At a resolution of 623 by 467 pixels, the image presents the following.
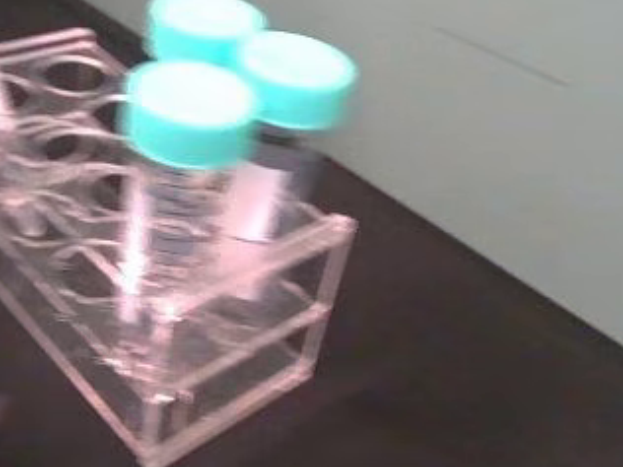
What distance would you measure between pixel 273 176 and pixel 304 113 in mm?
22

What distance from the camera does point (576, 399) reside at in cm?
31.2

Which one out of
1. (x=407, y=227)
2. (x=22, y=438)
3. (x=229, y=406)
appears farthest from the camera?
(x=407, y=227)

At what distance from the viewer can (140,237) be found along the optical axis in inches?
8.41

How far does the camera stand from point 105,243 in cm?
23.4

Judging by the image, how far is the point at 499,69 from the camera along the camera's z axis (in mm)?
636

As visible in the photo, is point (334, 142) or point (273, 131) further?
point (334, 142)

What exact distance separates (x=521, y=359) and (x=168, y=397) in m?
0.158

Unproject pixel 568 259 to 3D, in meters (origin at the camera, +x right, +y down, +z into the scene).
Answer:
(0.210, 0.022, 0.661)

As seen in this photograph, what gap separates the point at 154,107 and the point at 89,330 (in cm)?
9.0

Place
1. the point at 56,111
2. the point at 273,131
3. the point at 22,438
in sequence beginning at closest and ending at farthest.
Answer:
the point at 273,131 → the point at 22,438 → the point at 56,111

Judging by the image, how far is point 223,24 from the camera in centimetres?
22.9

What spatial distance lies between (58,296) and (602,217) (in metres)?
0.488

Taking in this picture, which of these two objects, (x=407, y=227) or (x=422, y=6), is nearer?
(x=407, y=227)

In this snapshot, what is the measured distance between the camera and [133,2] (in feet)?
2.959

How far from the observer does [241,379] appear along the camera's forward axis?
0.896 ft

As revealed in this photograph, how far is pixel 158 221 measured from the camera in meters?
0.207

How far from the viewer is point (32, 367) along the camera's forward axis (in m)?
0.268

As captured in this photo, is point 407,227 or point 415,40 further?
point 415,40

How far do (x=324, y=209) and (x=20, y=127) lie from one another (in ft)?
0.501

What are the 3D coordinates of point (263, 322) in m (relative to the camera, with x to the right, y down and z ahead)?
(-0.016, 0.030, 0.258)

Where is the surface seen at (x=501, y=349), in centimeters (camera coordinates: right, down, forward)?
(7.7, 4.8, 32.5)

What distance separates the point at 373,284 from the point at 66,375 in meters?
0.138
